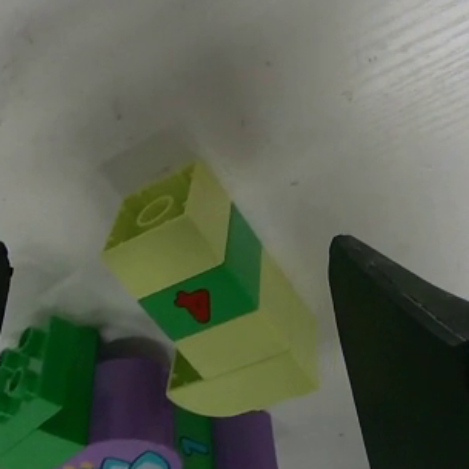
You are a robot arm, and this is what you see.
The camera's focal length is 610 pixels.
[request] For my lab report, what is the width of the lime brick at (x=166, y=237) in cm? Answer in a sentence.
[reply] That'd be about 4.2 cm.
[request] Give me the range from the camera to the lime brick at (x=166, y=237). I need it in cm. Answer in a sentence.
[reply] The depth is 17.0 cm.
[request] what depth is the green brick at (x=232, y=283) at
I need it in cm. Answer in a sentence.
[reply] It's roughly 17.5 cm from the lens.
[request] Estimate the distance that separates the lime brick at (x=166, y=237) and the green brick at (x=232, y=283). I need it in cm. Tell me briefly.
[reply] About 2.4 cm.
